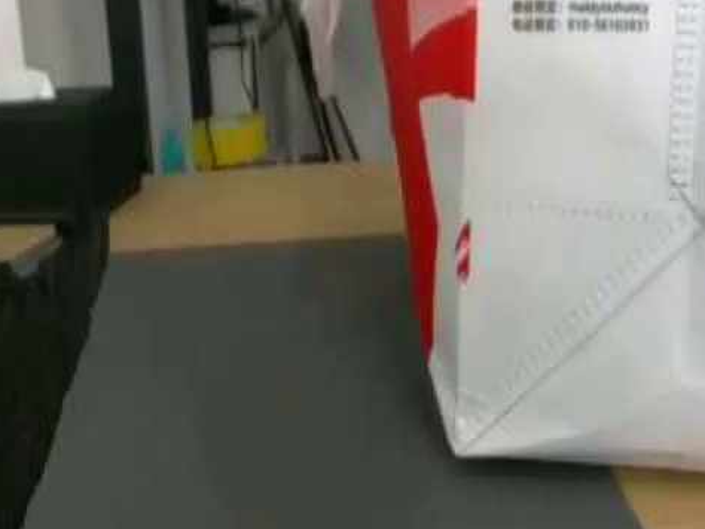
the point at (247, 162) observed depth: 113 cm
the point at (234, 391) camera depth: 42 cm
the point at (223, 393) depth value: 42 cm
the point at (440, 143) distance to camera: 33 cm
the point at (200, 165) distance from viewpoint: 110 cm
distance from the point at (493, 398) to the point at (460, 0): 13 cm
